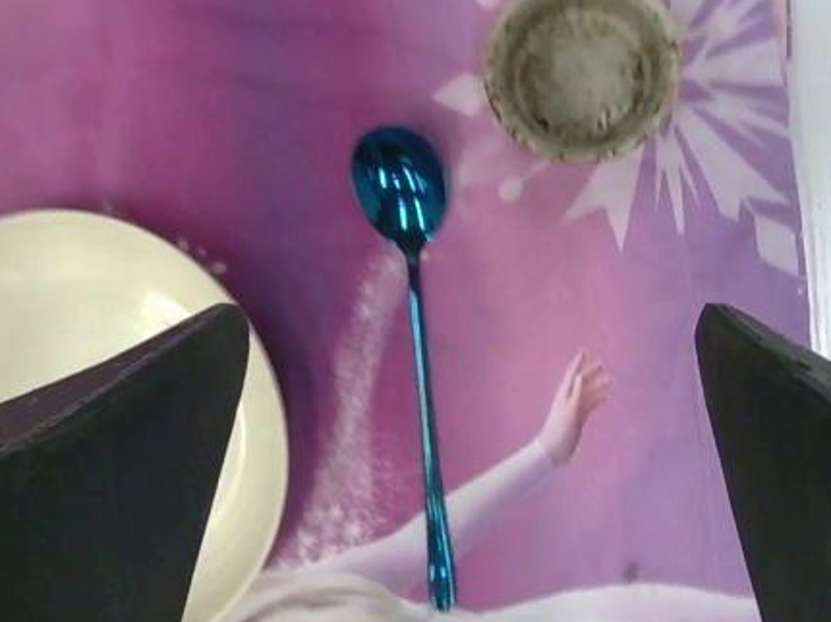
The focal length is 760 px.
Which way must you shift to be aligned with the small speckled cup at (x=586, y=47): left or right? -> right
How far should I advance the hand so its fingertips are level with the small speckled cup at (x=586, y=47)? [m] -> 0.168
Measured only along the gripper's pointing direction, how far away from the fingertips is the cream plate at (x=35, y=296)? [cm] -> 10.8
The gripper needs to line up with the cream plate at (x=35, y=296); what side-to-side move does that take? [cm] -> 19.7 to the left
